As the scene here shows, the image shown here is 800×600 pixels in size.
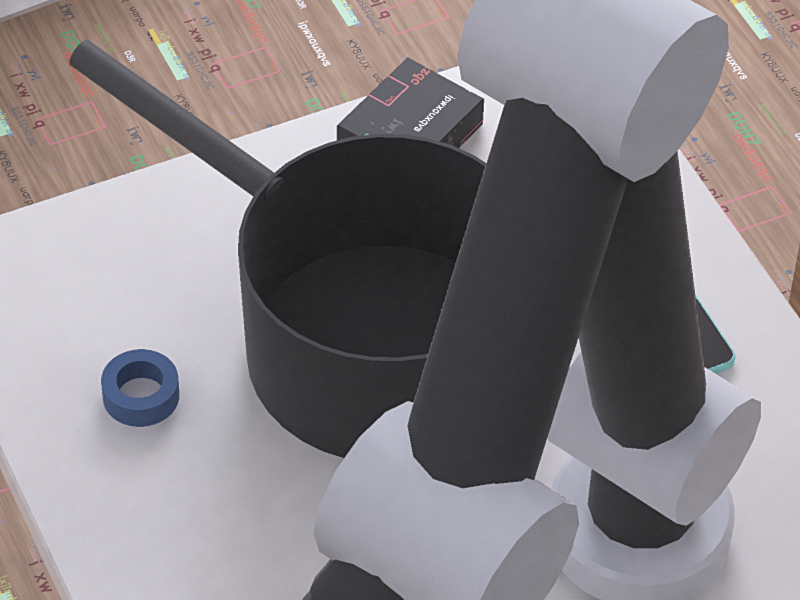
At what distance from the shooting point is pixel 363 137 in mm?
1998

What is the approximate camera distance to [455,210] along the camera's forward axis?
6.677 feet

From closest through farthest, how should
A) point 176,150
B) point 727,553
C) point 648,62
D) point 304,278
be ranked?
point 648,62 → point 727,553 → point 304,278 → point 176,150

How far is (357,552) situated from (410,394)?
1.433 ft

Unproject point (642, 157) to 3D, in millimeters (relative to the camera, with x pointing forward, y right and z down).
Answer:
(1442, 120, -71)

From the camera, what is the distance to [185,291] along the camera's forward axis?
2057mm

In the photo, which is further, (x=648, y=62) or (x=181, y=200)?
(x=181, y=200)

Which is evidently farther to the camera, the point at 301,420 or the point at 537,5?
the point at 301,420

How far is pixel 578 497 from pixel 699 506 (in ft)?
0.343

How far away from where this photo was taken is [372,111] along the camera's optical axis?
2.132m

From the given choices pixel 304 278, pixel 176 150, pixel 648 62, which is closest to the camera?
pixel 648 62

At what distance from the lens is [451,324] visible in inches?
57.38

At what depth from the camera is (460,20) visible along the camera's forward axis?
3.230 meters

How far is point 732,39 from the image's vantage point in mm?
3218

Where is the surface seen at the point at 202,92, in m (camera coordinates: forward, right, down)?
(3.153, -0.214, -0.225)

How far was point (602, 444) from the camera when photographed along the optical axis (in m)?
1.805

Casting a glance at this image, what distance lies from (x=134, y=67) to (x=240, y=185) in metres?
1.222

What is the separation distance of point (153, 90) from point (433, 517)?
0.633 metres

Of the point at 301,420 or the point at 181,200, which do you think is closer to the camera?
the point at 301,420

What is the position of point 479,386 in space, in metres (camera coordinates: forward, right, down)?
(1.447, 0.040, 0.043)

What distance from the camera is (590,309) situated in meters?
1.642

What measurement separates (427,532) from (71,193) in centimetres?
74.0

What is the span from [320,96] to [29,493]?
1.269 metres
